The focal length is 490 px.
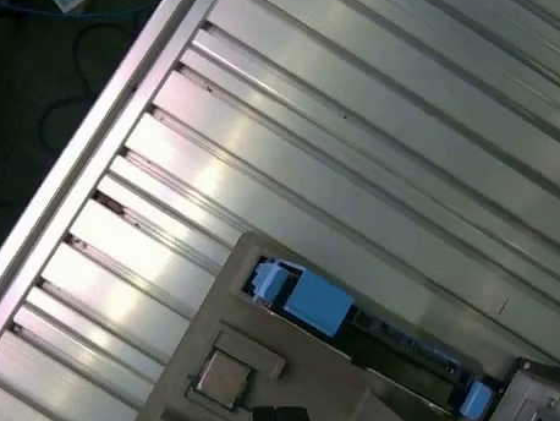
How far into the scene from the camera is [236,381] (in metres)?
0.35

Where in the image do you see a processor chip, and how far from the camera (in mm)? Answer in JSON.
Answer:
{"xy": [221, 377], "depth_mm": 348}

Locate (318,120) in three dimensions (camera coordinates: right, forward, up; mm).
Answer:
(30, 395, 71)

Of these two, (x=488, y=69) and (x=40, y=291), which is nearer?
(x=40, y=291)

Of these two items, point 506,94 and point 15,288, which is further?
point 506,94

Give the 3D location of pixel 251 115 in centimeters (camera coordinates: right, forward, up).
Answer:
(-2.3, 39.2, 7.5)

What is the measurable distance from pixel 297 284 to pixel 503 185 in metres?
0.26

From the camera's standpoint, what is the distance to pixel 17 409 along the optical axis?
34.6cm

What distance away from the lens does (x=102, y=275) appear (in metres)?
0.36

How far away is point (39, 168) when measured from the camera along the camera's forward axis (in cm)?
115.9

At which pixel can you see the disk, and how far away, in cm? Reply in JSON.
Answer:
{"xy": [371, 334], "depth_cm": 22.4}

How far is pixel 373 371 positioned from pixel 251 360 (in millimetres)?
151

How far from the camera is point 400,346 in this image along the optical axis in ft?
0.74

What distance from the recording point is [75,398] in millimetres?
352

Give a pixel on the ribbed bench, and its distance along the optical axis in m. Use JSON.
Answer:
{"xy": [346, 127], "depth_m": 0.396}

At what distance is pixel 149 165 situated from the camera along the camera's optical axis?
38.1 cm

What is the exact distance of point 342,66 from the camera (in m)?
0.40

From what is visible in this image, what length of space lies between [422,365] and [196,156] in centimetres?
23.3

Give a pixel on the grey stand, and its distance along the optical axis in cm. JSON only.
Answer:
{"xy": [377, 414], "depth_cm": 33.2}

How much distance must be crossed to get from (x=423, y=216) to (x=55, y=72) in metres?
1.09
